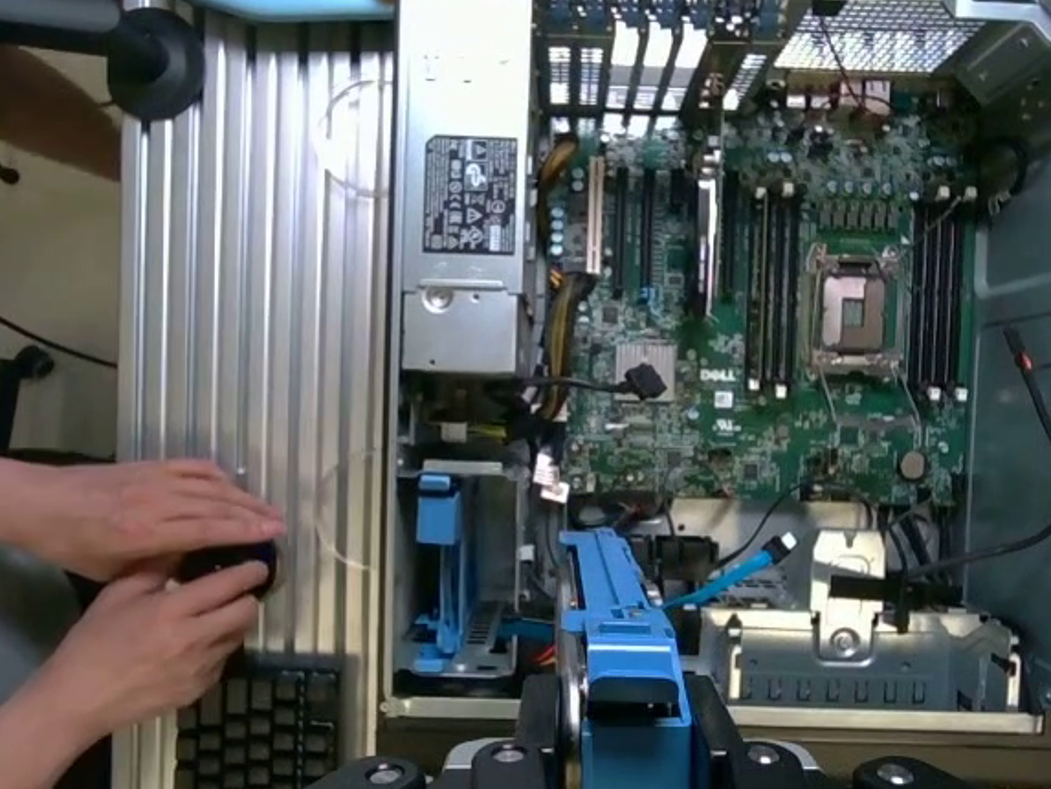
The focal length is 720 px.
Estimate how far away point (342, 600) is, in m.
0.575
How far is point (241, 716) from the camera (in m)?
0.544
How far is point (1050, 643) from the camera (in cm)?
44.4
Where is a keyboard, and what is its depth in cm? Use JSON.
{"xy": [259, 738], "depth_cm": 54.4}
